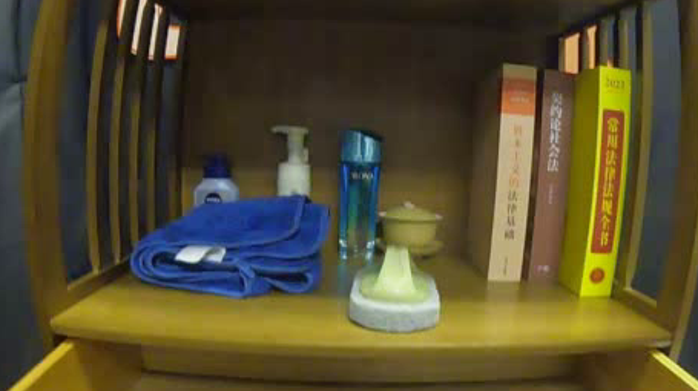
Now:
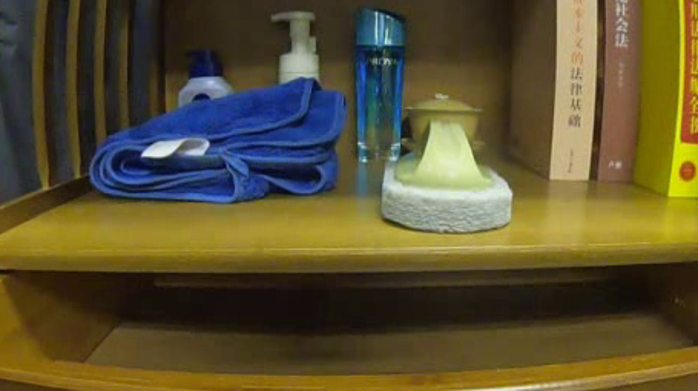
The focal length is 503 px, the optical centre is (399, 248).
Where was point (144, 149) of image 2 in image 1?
[177, 252]
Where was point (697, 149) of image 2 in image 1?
[605, 258]
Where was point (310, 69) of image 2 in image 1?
[303, 179]
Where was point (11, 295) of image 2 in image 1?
[79, 357]
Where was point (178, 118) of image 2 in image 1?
[200, 223]
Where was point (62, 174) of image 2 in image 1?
[106, 256]
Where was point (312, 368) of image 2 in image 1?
out of view
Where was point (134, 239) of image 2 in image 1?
[175, 325]
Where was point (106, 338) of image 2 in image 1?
[136, 389]
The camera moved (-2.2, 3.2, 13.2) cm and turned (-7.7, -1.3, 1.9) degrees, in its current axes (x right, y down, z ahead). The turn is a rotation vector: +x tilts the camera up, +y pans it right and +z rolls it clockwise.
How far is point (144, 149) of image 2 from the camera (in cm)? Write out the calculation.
In image 1: (177, 252)
Lens distortion: too large to triangulate
Depth by eye ≈ 32.1 cm
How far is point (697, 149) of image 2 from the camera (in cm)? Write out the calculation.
In image 1: (605, 258)
Lens distortion: too large to triangulate
Depth by eye ≈ 37.6 cm
